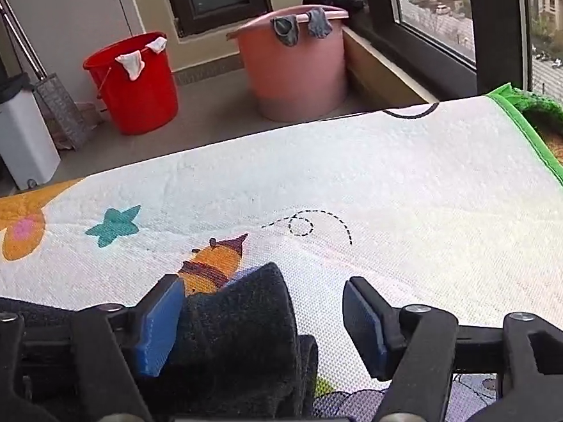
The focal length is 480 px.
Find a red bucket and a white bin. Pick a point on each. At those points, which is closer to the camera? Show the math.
Red bucket: at (141, 105), depth ~ 175.2 cm
White bin: at (9, 113), depth ~ 152.2 cm
Depths: 152.2 < 175.2
Closer to the camera: white bin
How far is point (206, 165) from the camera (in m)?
0.356
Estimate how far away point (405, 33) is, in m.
1.303
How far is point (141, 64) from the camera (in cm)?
166.2
